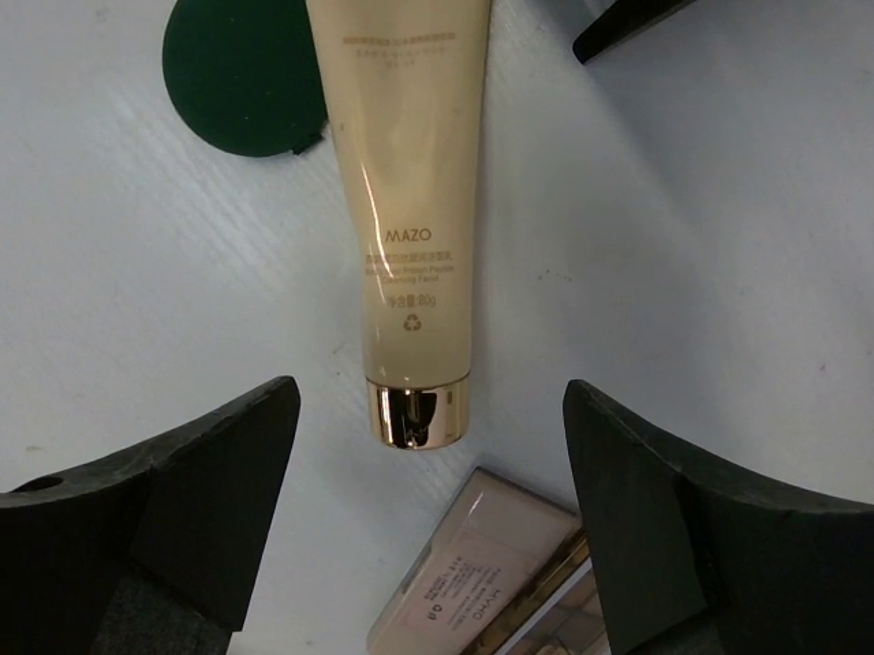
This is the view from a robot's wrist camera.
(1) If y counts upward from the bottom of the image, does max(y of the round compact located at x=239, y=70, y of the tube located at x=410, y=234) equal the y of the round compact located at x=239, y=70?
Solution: yes
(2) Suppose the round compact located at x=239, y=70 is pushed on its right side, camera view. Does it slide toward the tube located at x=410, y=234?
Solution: no
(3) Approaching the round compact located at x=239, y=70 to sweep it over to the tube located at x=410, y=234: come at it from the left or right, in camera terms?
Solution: left
